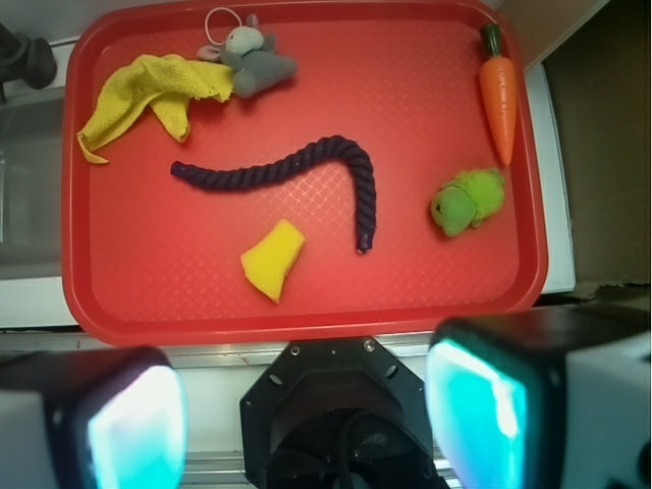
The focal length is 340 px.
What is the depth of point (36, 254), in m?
0.282
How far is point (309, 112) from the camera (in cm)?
29.0
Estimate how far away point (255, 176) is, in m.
0.278
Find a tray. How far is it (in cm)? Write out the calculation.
Location: (307, 316)
Edges: (63, 176), (535, 161)
Span in the image = √((535 - 63)² + (176 - 161)²) = 472 px
Actual span ≈ 39.8 cm
Distance = focal length × actual span / span in the image = 340 × 39.8 / 472 = 28.7 cm
